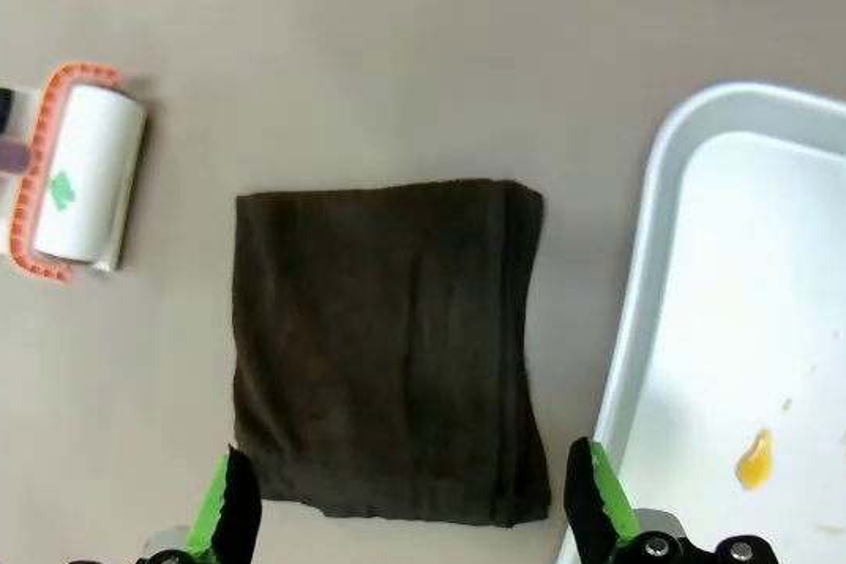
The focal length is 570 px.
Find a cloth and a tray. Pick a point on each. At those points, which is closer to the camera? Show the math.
Cloth: at (381, 349), depth ≈ 27.2 cm
Tray: at (767, 294), depth ≈ 21.5 cm
Depths: 21.5 < 27.2
Closer to the camera: tray
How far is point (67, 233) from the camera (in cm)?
30.2
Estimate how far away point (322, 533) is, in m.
0.29
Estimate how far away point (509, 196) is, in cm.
24.6
